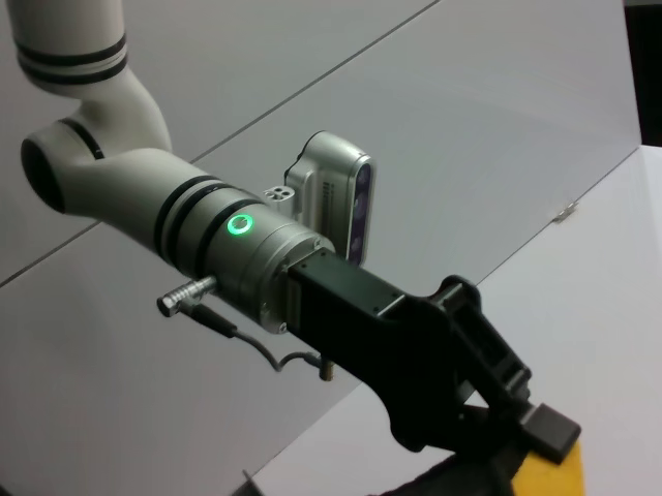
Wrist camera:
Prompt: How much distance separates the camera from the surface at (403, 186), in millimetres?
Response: 781 mm.

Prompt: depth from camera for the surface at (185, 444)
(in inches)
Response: 28.4 in.

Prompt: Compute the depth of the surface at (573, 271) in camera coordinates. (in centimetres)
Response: 83.7 cm.

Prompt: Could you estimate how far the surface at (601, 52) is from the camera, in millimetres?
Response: 904 mm.

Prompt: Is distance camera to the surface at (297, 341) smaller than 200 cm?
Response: Yes.

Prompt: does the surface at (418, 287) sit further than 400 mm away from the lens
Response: Yes.

